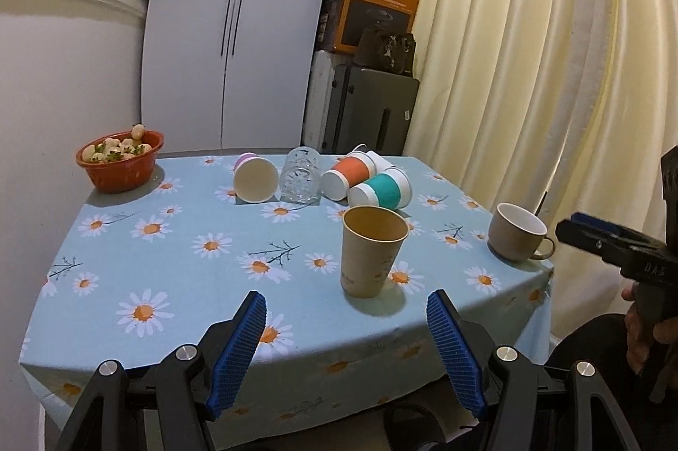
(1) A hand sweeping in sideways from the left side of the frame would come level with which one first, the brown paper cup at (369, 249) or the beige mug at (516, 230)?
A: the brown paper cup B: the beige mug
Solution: A
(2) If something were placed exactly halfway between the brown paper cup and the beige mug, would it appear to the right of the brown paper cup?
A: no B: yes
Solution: B
